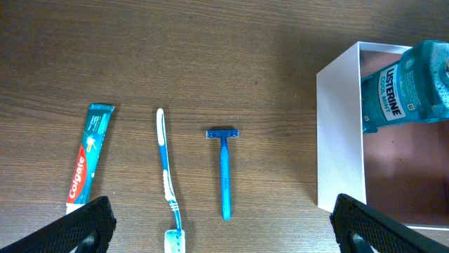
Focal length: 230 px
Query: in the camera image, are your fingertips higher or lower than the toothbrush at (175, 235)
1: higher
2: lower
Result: 1
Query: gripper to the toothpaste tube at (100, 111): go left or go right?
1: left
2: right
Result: 1
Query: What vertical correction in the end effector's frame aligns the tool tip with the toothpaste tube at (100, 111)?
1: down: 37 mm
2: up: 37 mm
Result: 1
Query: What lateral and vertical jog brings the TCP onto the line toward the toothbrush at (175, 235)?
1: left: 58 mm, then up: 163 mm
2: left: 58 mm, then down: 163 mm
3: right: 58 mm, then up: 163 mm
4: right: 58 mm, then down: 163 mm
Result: 2
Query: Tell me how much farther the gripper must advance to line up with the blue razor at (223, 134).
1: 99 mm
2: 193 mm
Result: 2
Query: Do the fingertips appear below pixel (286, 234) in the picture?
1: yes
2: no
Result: 2
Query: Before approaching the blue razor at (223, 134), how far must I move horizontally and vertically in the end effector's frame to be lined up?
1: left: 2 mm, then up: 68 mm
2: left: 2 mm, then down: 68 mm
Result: 2
